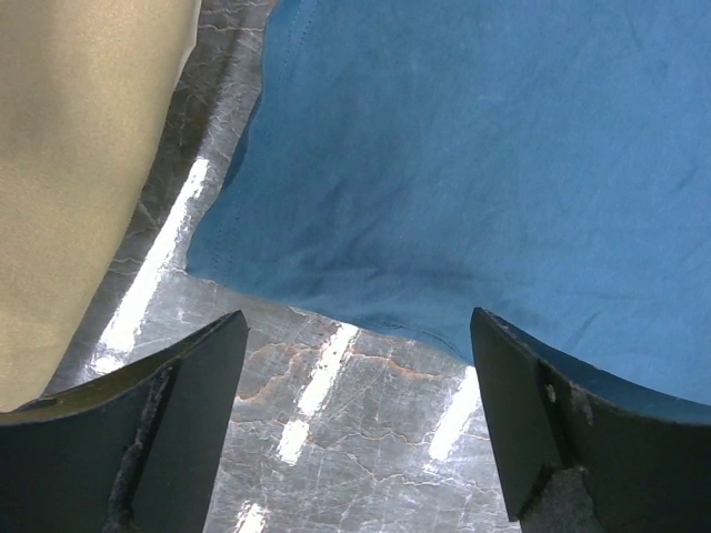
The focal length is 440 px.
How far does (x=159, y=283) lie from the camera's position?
198mm

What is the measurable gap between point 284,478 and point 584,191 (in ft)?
0.742

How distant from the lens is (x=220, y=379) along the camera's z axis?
12.4cm

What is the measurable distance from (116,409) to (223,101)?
152mm

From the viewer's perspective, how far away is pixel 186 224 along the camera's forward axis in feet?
0.640

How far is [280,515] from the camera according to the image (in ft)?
0.777

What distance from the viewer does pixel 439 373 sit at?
241 mm

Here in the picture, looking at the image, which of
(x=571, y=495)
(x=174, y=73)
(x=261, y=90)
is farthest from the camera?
(x=261, y=90)

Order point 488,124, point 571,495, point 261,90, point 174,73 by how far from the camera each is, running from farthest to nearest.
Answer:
point 488,124, point 261,90, point 174,73, point 571,495

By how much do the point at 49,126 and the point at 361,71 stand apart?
131mm

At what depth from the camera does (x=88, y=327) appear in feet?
0.638

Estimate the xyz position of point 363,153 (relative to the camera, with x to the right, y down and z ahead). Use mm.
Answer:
(1, -54, 207)

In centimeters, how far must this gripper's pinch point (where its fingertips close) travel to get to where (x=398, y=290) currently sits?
7.7

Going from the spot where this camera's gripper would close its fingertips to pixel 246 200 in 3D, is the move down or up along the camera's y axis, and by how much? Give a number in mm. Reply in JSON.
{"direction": "up", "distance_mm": 49}

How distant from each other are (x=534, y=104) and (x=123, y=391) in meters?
0.221

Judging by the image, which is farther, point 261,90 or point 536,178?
point 536,178

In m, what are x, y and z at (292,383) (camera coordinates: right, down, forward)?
(-0.035, 0.059, 0.223)

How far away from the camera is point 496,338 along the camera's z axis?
12.0 cm

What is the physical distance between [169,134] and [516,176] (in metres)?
0.169

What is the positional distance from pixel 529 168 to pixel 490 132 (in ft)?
0.096

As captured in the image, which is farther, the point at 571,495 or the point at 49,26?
the point at 49,26

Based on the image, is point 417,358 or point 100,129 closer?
point 100,129

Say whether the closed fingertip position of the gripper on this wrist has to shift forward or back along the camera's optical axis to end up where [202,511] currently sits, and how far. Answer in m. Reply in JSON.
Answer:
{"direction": "back", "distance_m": 0.039}

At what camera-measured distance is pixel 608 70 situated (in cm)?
22.8

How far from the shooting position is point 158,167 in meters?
0.188

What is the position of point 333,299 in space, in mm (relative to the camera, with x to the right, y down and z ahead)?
(-14, 15, 216)

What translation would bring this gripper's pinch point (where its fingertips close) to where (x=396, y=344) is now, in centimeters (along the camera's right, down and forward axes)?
(2.0, 2.2, 8.2)
